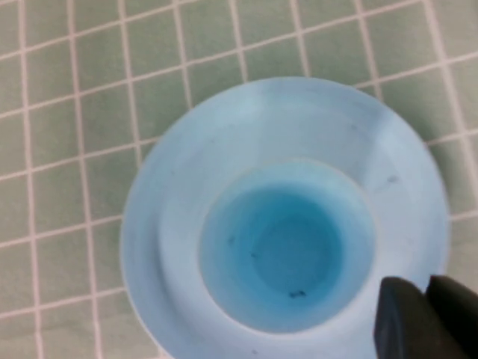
[request] Across the image, toward the cup, which way does the plate seen at <172, 187> need to go? Left or right?
(1) left (2) right
[reply] 2
[request] Is the gripper opening of 0.05 m too narrow to fit around the cup?
(1) Yes (2) No
[reply] 1
